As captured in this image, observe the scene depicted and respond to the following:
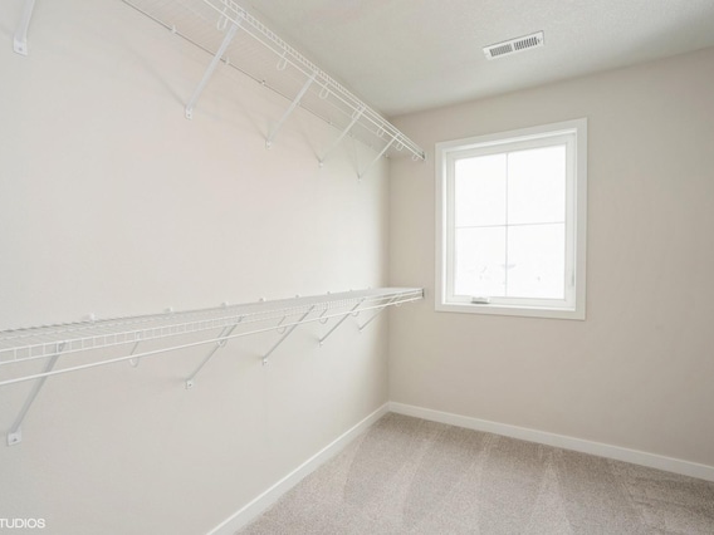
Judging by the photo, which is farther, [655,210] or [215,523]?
[655,210]

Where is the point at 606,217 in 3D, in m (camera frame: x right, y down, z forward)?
(1.50, -0.30, 2.38)

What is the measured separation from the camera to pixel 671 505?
1928 mm

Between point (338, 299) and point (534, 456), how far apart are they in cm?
162

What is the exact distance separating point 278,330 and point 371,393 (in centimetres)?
121

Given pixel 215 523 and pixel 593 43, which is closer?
pixel 215 523

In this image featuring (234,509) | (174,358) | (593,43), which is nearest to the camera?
(174,358)

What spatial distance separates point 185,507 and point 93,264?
0.98 meters

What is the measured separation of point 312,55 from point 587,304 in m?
2.19

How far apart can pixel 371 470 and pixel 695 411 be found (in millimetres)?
1813

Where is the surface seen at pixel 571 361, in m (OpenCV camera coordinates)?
(1.35, 0.59, 2.48)

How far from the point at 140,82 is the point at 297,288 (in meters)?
1.12

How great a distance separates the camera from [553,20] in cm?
182

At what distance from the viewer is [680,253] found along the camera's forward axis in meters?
2.20

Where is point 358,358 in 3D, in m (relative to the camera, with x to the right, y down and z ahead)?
(0.01, 0.63, 2.64)

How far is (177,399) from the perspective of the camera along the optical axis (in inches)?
55.2

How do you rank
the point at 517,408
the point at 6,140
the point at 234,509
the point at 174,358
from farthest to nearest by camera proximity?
1. the point at 517,408
2. the point at 234,509
3. the point at 174,358
4. the point at 6,140

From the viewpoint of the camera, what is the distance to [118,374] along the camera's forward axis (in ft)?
3.95

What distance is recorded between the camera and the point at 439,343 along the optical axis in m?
2.88

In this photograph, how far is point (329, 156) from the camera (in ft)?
7.49

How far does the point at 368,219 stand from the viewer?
274 cm

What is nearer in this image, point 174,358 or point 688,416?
point 174,358

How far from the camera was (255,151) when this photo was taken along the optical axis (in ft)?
5.74
